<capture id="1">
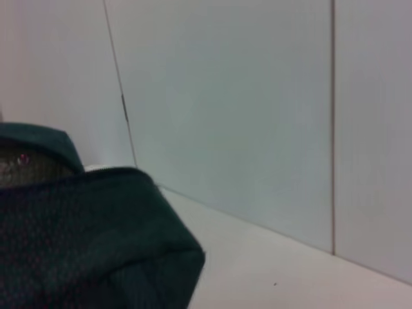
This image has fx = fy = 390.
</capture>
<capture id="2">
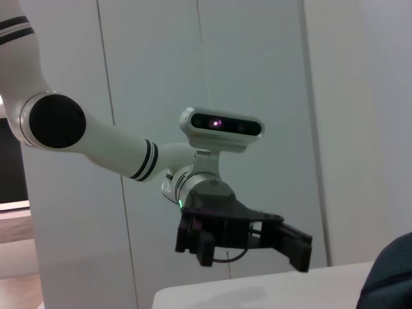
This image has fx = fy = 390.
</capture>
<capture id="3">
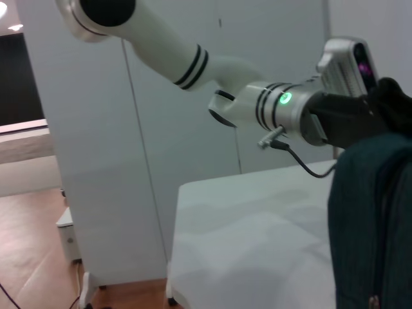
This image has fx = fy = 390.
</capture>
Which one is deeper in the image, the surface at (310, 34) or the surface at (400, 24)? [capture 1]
surface at (310, 34)
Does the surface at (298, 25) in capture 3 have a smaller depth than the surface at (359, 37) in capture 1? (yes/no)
No
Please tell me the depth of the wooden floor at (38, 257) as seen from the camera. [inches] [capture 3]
93.1
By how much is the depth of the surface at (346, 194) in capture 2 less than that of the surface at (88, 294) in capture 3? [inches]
22.8
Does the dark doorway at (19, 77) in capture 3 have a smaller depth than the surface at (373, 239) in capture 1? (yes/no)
No
